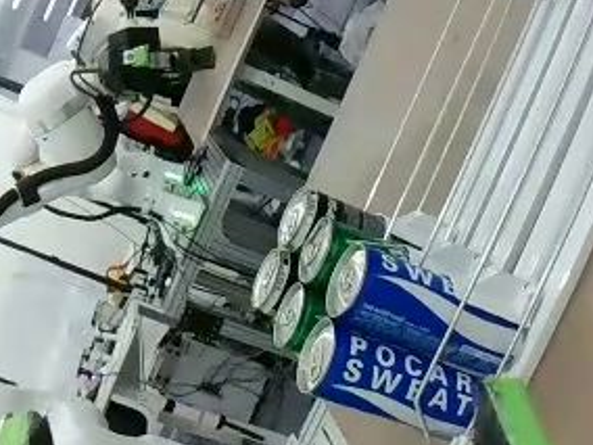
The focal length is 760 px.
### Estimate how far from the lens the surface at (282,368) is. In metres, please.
about 3.454 metres

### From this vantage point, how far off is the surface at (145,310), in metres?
about 3.022 metres

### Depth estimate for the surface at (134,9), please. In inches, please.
about 38.8 inches

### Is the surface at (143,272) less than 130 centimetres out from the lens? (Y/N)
N

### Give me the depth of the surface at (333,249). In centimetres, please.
about 54.6 centimetres

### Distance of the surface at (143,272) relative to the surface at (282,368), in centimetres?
about 83.6 centimetres

